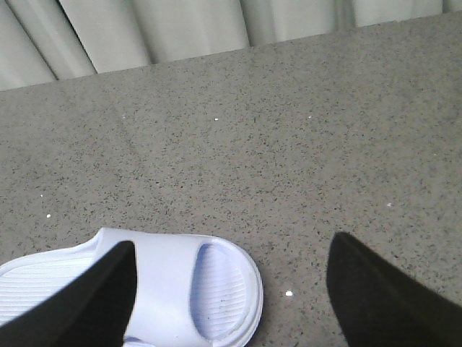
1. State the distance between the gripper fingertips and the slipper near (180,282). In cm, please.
14.8 centimetres.
